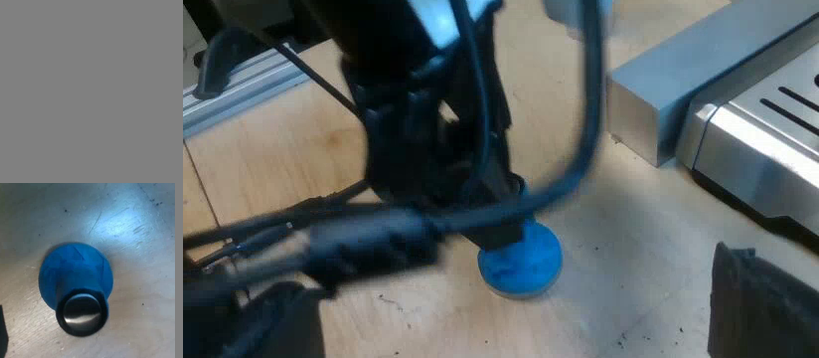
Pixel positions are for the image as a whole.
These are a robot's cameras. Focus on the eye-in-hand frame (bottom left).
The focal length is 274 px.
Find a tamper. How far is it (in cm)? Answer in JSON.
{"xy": [74, 272], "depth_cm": 15.3}
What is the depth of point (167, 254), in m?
0.195
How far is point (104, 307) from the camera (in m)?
0.125
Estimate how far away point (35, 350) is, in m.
0.196
